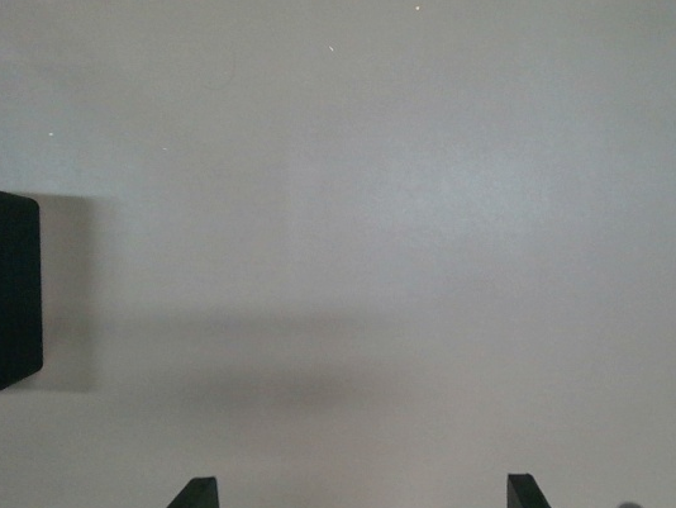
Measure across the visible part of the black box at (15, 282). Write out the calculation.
Actual size ≈ 21.7 cm
Endpoints: (15, 195), (15, 381)
Size in pixels = 381 - 195 = 186 px
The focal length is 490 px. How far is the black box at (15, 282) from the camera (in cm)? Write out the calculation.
Distance from the camera = focal length * actual size / size in pixels = 490 * 21.7 / 186 = 57.2 cm
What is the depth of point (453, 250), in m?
0.629
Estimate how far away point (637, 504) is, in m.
0.658
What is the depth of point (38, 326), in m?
0.613
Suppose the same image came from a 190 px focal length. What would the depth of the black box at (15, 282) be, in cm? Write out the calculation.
Distance from the camera = focal length * actual size / size in pixels = 190 * 21.7 / 186 = 22.2 cm
